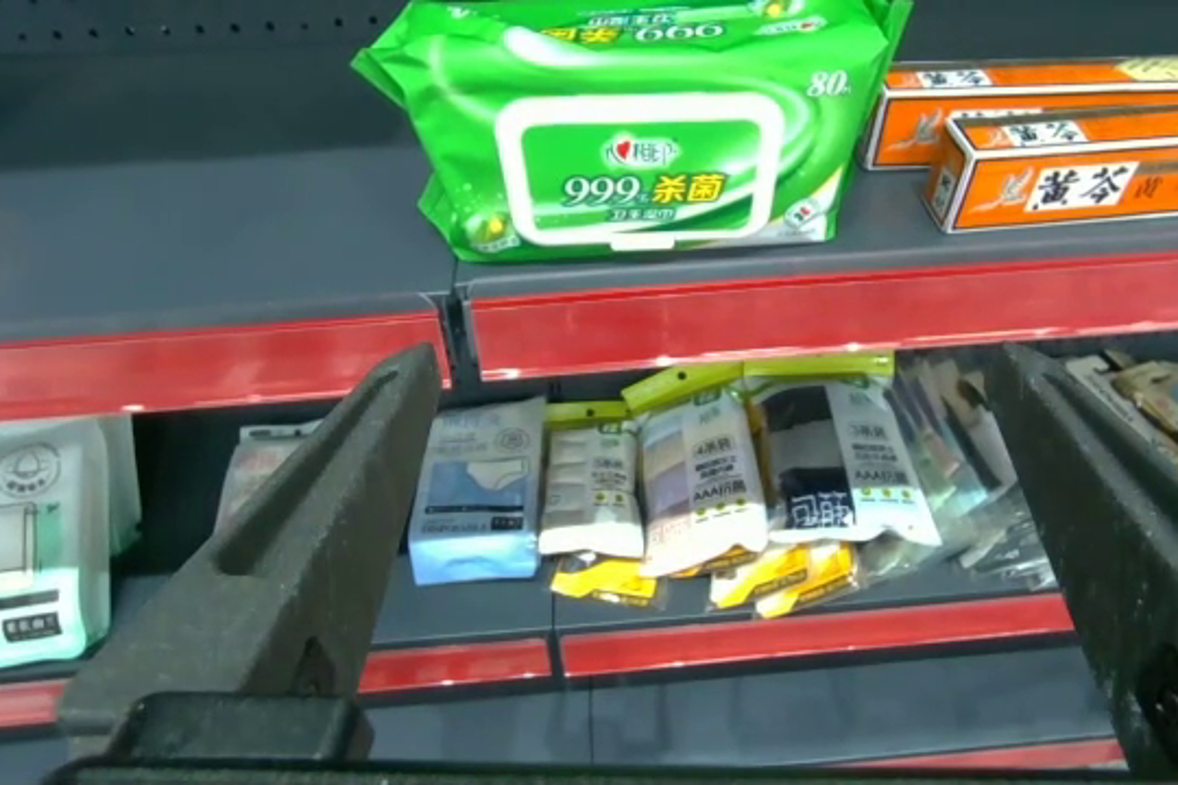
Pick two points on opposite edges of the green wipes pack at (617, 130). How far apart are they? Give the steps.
Real size ≈ 18.4 cm
Opposite edges: (415, 130), (862, 130)
Size in pixels = 862 − 415 = 447 px
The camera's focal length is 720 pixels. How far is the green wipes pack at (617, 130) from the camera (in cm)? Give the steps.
Distance from the camera = focal length × real size / size in pixels = 720 × 18.4 / 447 = 29.6 cm
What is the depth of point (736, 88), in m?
0.276
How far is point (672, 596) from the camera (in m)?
0.683
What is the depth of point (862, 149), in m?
0.390
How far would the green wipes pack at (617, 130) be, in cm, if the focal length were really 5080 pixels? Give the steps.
Distance from the camera = focal length × real size / size in pixels = 5080 × 18.4 / 447 = 209.1 cm
